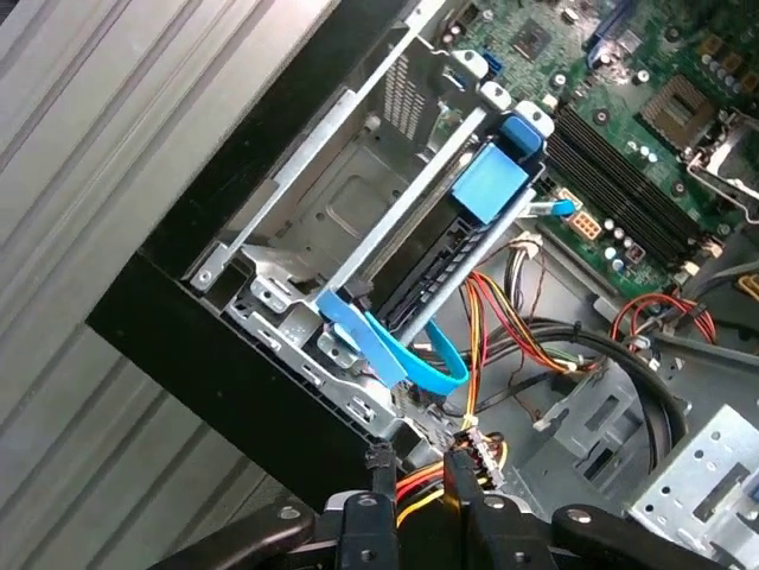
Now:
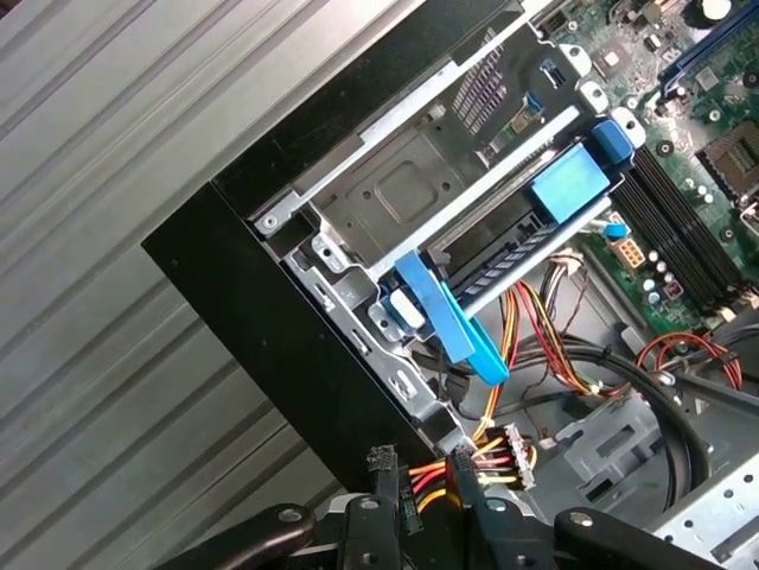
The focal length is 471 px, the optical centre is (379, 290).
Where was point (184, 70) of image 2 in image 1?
[121, 129]
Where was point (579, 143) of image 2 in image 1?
[490, 142]
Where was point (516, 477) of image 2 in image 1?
[487, 478]
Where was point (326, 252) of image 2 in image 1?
[267, 294]
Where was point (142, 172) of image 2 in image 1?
[100, 235]
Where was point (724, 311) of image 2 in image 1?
[687, 266]
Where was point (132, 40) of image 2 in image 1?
[65, 109]
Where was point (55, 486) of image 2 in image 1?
[73, 553]
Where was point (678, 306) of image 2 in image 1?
[644, 268]
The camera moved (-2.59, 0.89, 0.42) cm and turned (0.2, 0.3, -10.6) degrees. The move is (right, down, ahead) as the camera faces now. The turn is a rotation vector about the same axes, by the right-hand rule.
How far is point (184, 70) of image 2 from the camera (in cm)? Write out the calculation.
In image 1: (121, 129)
Lens distortion: small
Without the rotation = (121, 129) rotated by (-0.2, -0.3, 10.6) degrees = (152, 85)
Shift in x = 152 - 184 = -32 px
Pixels from centre = 152 - 379 = -227 px
Depth = (focal length * move right - pixels from centre * move ahead) / shift = (471 * (-2.59) - (-227) * 0.42) / (-32) = (-1219.89 - (-95.34)) / (-32) = -1124.55 / (-32) = 35.1 cm
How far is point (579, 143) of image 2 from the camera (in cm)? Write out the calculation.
In image 1: (490, 142)
Lens distortion: small
Without the rotation = (490, 142) rotated by (-0.2, -0.3, 10.6) degrees = (512, 167)
Shift in x = 512 - 579 = -67 px
Pixels from centre = 512 - 379 = 133 px
Depth = (focal length * move right - pixels from centre * move ahead) / shift = (471 * (-2.59) - 133 * 0.42) / (-67) = (-1219.89 - 55.86) / (-67) = -1275.75 / (-67) = 19.0 cm
